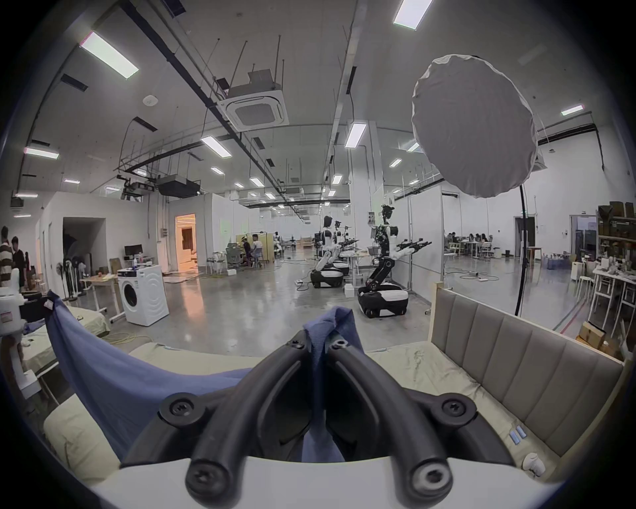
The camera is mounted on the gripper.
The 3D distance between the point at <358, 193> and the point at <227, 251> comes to 4.98 m.
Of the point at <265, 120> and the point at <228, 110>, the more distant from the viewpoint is the point at <265, 120>.
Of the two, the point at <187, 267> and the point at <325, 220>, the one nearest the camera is the point at <325, 220>.
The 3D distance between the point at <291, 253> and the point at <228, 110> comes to 5.53 m.
